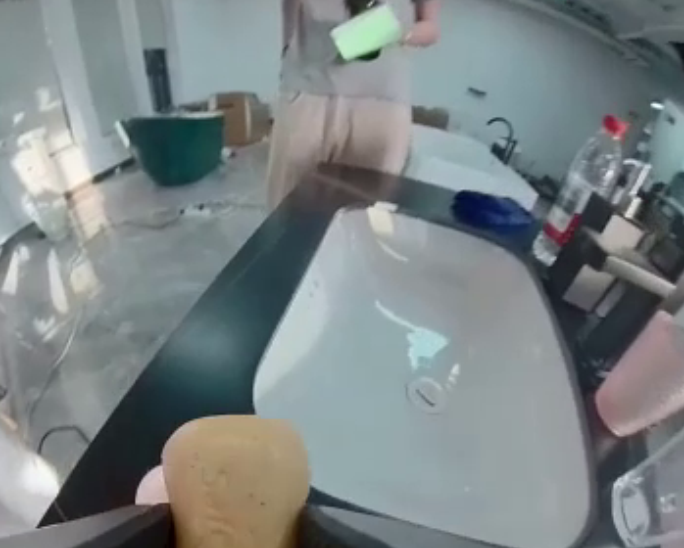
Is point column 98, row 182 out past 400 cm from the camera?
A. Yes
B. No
B
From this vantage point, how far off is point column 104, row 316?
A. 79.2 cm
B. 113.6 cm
B
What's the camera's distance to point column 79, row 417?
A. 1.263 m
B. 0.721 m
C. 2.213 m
B
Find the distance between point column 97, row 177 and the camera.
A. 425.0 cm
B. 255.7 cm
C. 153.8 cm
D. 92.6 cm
B
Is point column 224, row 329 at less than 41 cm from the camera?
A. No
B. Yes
B
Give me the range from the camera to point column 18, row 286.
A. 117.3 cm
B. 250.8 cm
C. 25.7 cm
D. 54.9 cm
A
